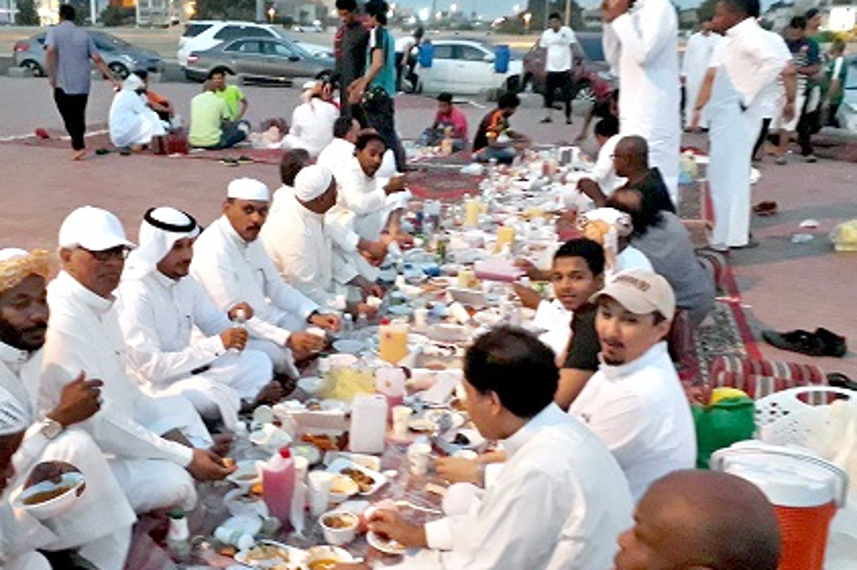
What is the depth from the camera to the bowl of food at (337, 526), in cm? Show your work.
Edge pixels: (318, 521), (361, 521)
Physical span across the line of sight ≈ 16.3 cm
Apparent span = 361 − 318 = 43 px
Focal length ≈ 900 px
Distance = focal length × physical span / apparent span = 900 × 16.3 / 43 = 341.2 cm
